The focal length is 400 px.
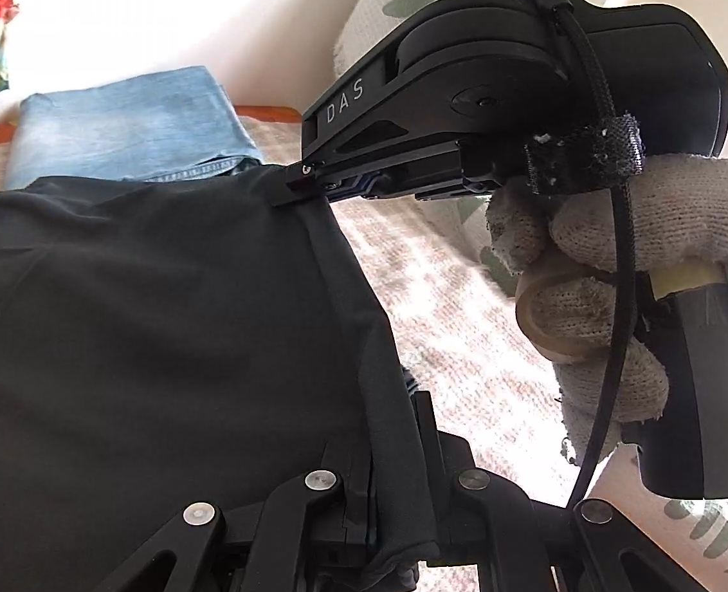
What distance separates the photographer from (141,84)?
0.37 m

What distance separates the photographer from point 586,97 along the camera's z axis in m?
0.07

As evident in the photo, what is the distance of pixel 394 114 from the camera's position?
8.8cm

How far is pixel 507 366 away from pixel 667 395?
248mm

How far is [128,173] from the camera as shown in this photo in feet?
0.89

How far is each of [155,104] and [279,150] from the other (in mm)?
163

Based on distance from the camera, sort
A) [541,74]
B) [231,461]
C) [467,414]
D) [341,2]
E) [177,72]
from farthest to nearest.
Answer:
1. [341,2]
2. [177,72]
3. [467,414]
4. [231,461]
5. [541,74]

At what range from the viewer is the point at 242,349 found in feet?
0.48

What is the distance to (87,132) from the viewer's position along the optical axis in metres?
0.30

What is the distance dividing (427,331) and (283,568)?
0.27m

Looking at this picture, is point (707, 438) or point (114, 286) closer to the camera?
point (707, 438)

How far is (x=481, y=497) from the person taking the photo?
7.0 cm

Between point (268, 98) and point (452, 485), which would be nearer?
point (452, 485)

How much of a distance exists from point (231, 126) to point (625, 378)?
391 mm

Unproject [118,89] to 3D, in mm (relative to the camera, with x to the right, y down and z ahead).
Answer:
(-297, -242, 354)

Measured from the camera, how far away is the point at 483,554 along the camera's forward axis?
6.1 centimetres

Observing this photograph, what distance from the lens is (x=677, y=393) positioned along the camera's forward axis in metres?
0.07

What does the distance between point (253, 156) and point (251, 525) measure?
30.6 centimetres

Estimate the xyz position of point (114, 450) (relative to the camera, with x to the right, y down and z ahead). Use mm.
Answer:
(-90, 54, 112)

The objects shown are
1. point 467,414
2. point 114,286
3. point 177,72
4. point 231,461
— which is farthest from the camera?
point 177,72

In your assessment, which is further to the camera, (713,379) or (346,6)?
(346,6)

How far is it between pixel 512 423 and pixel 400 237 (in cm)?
21.7

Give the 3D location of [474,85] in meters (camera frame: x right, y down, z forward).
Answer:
(0.022, -0.045, 0.072)
